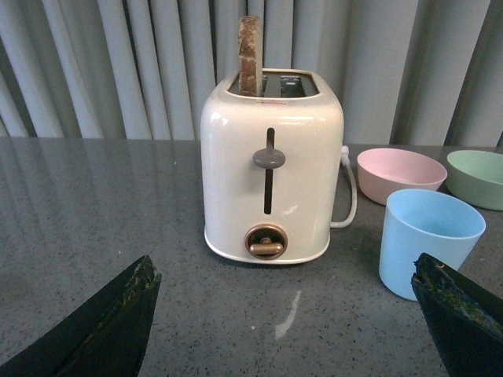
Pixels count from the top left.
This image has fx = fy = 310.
Shifting the gripper to the camera's left: is that moving closer to the cup? Return JSON. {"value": "no"}
Which side of the frame, right or left, is free of the cup? Return JSON. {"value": "left"}
Which way should the green bowl located at (474, 180) be pushed to move it toward the middle of the photo, right or left? Return JSON. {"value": "left"}
If this photo were printed on thin paper and viewed from the back against a light, which side would the pink bowl located at (388, 170) be on, right or left? Return JSON. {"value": "left"}
Would the pink bowl located at (388, 170) sit on the right once the photo is rotated through 180 degrees? Return JSON. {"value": "no"}
